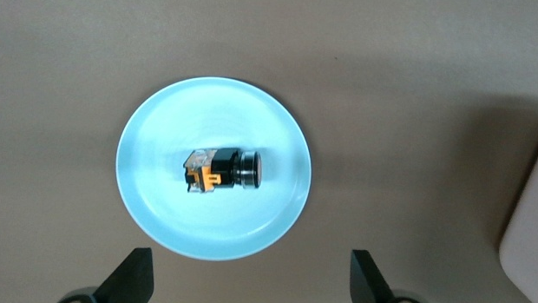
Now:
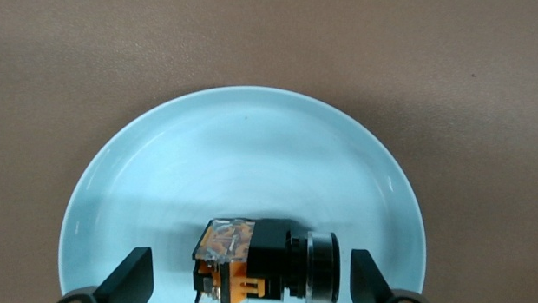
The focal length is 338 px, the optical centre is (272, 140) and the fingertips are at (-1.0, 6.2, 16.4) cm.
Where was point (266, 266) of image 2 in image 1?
[220, 168]
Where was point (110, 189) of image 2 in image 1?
[138, 136]
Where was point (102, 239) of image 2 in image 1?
[137, 160]
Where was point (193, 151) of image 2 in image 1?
[182, 114]
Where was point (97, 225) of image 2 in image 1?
[134, 154]
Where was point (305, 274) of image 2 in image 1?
[240, 172]
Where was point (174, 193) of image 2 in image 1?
[174, 135]
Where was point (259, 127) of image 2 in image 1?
[217, 98]
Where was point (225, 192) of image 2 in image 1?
[200, 134]
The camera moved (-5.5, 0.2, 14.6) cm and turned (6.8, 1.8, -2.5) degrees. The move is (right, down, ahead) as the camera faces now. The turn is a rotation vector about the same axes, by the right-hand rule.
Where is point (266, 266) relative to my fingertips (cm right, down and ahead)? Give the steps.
In image 1: (220, 168)
Lens distortion: small
Corrected for the turn = (220, 168) rotated by (-6.8, -1.8, 2.5) degrees = (206, 207)
Shift in x = 206 - 266 = -60 px
Pixels from centre = 206 - 272 = -66 px
Depth = (focal length * move right - pixels from centre * move ahead) / shift = (338 * (-5.5) - (-66) * 14.6) / (-60) = (-1859 - (-963.6)) / (-60) = -895.4 / (-60) = 14.9 cm
Right of the camera = (x - centre x) * depth / focal length = (266 - 272) * 14.9 / 338 = -0.3 cm
Down from the camera = (y - centre y) * depth / focal length = (266 - 140) * 14.9 / 338 = 5.6 cm
Offset = (right, down, depth) - fingertips = (-0.3, 5.6, 14.9) - (-1.0, 6.2, 16.4) = (0.7, -0.6, -1.5) cm
Would closing now pinch that exact spot? yes
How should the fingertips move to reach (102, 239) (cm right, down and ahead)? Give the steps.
In image 1: (137, 160)
Lens distortion: small
Corrected for the turn = (137, 160) rotated by (-6.8, -1.8, 2.5) degrees = (121, 195)
Shift in y = 195 - 239 = -44 px
Pixels from centre = 195 - 140 = 55 px
Depth = (focal length * move down - pixels from centre * move ahead) / shift = (338 * 0.2 - 55 * 14.6) / (-44) = (67.6 - 803) / (-44) = -735.4 / (-44) = 16.7 cm
Right of the camera = (x - centre x) * depth / focal length = (102 - 272) * 16.7 / 338 = -8.4 cm
Down from the camera = (y - centre y) * depth / focal length = (239 - 140) * 16.7 / 338 = 4.9 cm
Offset = (right, down, depth) - fingertips = (-8.4, 4.9, 16.7) - (-1.0, 6.2, 16.4) = (-7.4, -1.3, 0.3) cm
Would closing now pinch that exact spot? no
